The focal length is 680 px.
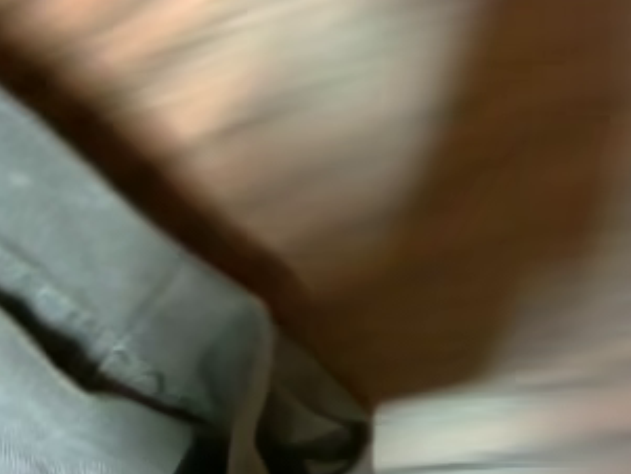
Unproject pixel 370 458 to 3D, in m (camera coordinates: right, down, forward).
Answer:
(0.008, 0.033, 0.103)

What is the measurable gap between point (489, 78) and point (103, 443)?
8.7 cm

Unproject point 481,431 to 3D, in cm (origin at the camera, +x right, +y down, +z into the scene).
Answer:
(2.3, 2.7, 9.9)

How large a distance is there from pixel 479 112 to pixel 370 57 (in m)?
0.014

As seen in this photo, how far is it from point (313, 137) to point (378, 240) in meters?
0.016

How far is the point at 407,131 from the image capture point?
85 millimetres

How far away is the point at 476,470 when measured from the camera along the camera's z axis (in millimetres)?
102

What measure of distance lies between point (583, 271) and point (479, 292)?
1.3cm

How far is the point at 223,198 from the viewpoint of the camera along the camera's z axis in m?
0.093

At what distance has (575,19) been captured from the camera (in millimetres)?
77

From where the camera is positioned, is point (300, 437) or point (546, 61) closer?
point (546, 61)

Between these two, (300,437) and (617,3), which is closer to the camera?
(617,3)

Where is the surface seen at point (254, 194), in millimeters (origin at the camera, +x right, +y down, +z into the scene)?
(-8, -6, 92)

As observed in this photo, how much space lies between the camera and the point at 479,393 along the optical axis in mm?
97

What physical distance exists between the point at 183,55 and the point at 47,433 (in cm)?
7.5

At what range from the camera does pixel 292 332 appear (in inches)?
3.91

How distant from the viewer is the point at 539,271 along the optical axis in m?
0.089

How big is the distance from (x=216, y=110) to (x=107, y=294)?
0.039 metres

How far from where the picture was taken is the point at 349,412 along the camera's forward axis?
0.101m

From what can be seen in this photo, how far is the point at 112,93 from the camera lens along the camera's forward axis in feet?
0.294
